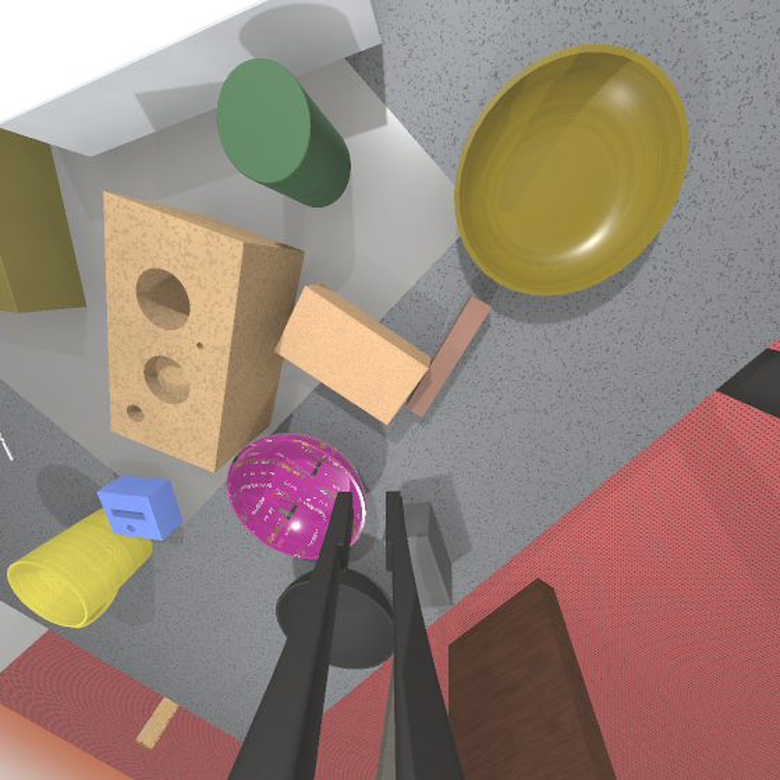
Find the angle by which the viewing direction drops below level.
~67 degrees.
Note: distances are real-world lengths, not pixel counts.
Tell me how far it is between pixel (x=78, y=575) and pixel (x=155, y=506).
~94mm.
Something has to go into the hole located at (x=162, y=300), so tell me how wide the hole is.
~36mm.
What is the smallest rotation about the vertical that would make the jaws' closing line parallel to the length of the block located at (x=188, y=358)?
~71 degrees.
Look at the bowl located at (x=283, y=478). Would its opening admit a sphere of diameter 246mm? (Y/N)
N.
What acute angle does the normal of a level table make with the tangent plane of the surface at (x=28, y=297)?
~0 degrees.
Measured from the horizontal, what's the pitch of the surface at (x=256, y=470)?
~48 degrees.
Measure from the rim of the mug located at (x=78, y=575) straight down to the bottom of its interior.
~78mm.
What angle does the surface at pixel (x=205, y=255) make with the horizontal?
~0 degrees.
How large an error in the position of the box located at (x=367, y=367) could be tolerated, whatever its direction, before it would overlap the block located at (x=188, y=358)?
~6mm.
